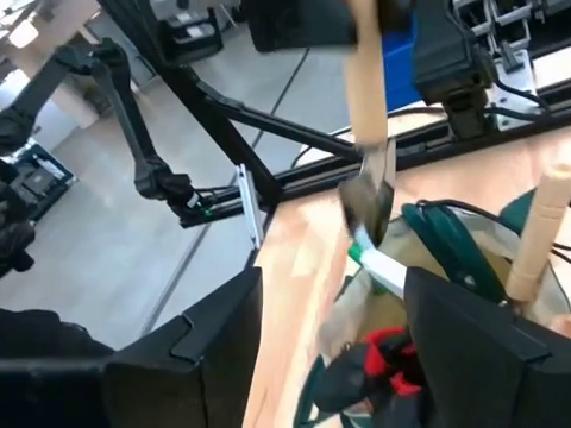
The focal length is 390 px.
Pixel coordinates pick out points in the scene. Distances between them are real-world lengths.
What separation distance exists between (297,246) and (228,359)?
549 millimetres

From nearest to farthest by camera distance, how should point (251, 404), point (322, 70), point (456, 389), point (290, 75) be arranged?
point (456, 389) < point (251, 404) < point (322, 70) < point (290, 75)

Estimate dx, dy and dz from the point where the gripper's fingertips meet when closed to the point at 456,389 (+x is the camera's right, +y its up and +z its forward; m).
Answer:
(0.022, -0.017, -0.032)

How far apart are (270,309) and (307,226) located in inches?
6.23

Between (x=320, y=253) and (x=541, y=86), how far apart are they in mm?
395

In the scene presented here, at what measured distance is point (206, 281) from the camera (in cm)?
241.9

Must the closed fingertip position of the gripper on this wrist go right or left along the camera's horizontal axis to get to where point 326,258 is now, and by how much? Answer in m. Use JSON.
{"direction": "right", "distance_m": 0.047}

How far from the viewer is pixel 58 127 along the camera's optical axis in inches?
197.00

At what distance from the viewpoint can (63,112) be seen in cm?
501.2

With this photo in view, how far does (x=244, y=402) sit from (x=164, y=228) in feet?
11.027

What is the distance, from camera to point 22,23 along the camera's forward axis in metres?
4.415

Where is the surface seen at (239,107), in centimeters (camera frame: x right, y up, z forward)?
(-7.2, 16.9, 61.3)

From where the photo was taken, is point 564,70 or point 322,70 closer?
point 564,70

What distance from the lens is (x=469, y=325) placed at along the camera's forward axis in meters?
0.071

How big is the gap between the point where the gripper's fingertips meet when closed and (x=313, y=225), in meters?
0.530

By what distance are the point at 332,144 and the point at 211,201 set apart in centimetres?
37.7

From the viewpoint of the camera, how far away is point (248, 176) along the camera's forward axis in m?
0.697

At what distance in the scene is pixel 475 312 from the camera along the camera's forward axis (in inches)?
2.92

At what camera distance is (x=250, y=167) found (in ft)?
2.273

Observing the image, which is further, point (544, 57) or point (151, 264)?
point (151, 264)

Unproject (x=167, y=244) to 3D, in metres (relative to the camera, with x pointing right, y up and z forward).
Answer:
(-0.942, -0.242, 3.081)

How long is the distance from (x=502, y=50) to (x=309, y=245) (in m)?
0.435

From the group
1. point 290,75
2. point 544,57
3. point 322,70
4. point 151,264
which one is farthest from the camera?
point 290,75

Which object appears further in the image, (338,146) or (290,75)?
(290,75)

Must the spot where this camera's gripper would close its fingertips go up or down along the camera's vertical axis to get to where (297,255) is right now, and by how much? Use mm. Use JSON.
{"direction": "down", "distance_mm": 45}

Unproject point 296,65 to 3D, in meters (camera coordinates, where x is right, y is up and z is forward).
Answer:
(0.125, 1.604, 4.161)

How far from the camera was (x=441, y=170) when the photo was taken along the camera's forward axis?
54.9 centimetres
